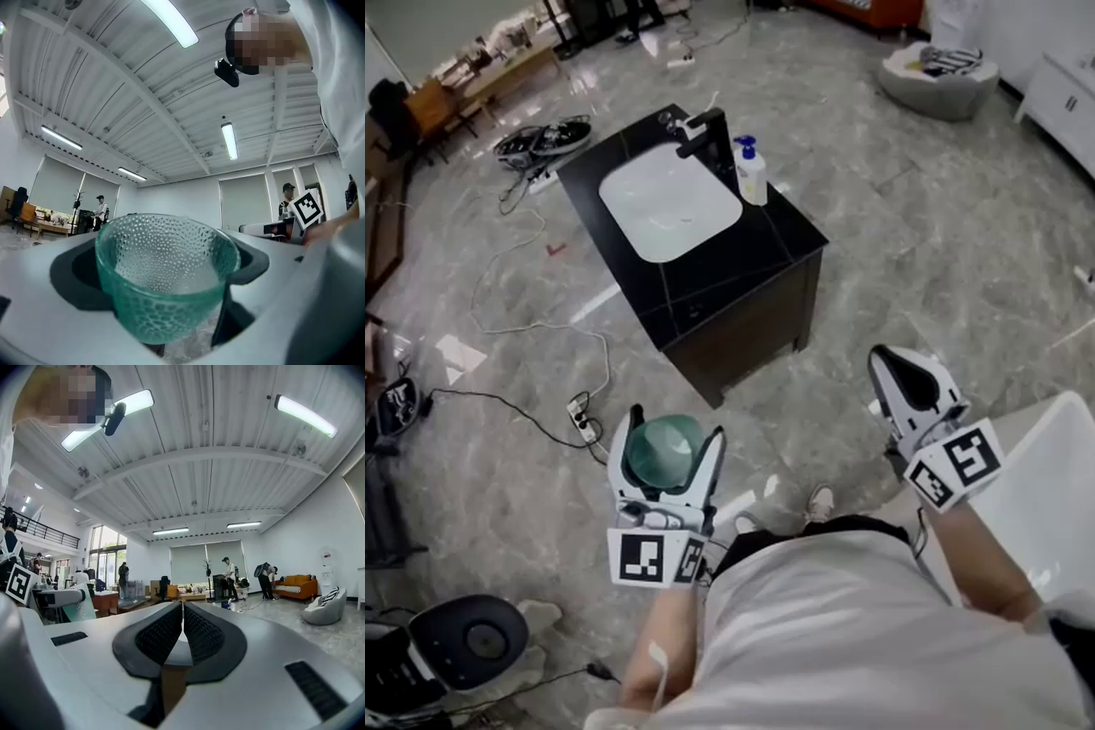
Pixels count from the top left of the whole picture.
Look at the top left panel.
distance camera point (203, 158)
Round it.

10 feet

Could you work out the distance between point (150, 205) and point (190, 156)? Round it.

10 feet

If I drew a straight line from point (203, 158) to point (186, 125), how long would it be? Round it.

4 feet

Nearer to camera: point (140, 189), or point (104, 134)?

point (104, 134)

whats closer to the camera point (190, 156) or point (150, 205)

point (190, 156)

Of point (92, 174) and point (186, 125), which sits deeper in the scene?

point (92, 174)

